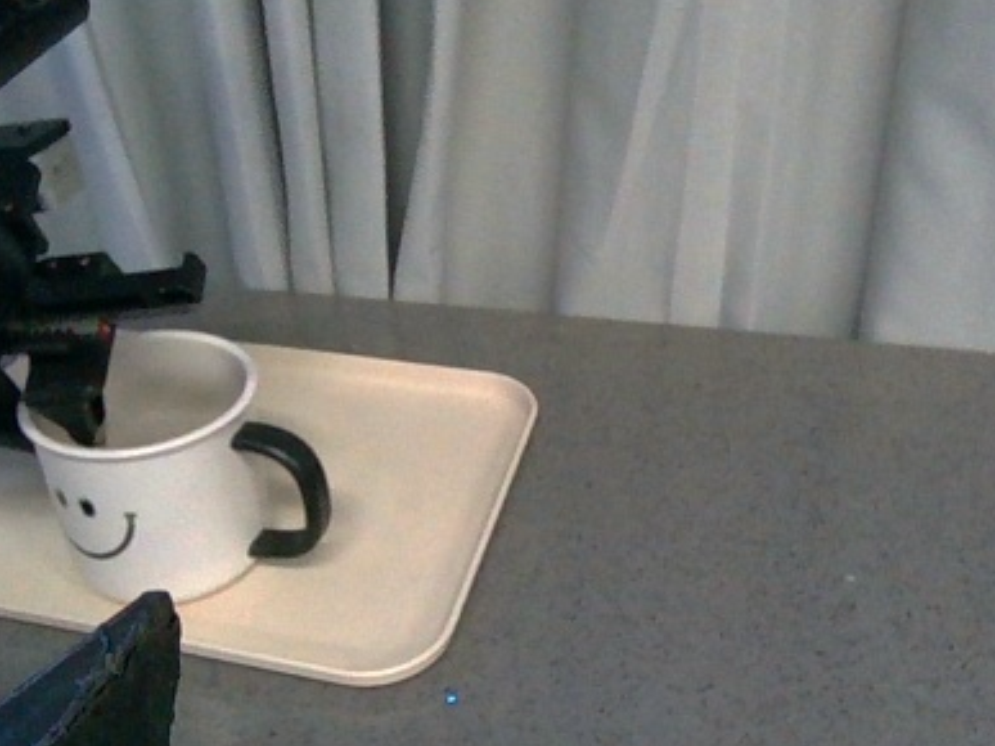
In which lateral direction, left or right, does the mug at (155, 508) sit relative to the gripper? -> left
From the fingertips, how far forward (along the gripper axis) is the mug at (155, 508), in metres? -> 0.253
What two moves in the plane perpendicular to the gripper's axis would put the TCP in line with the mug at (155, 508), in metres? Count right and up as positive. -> (-0.153, -0.171)
